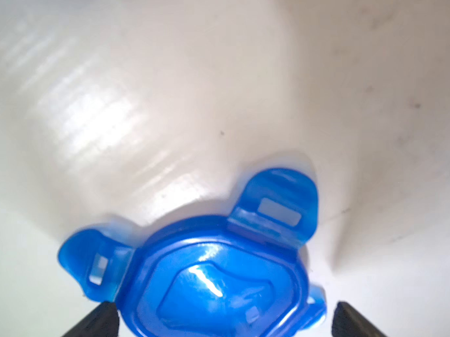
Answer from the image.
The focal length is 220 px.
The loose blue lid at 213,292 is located 0.4 in from the end effector's fingertips.
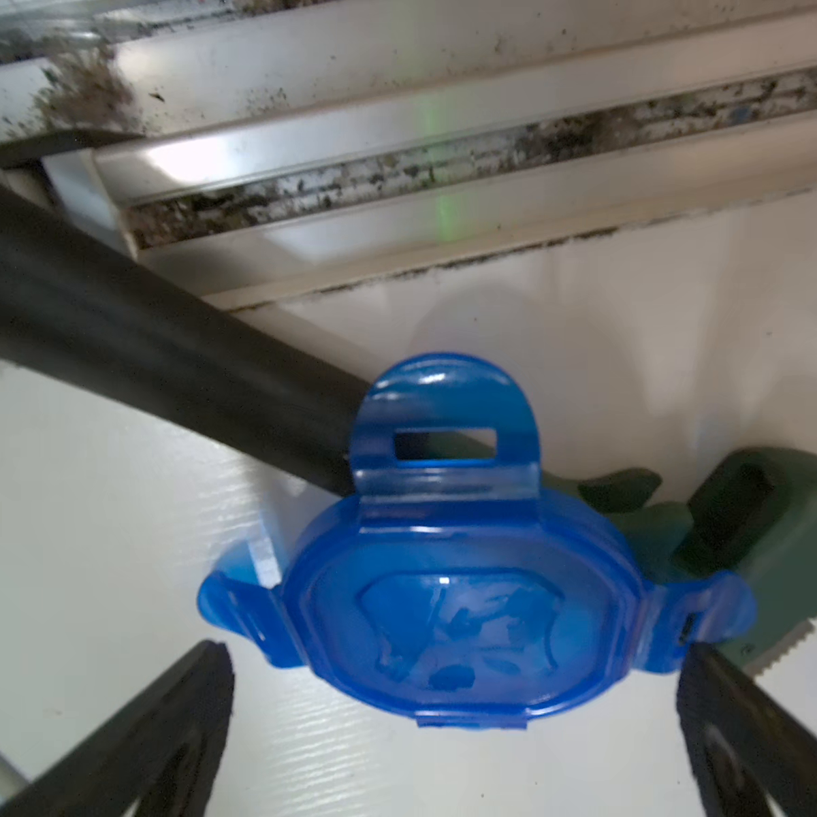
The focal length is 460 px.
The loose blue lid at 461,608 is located 0.4 in from the end effector's fingertips.
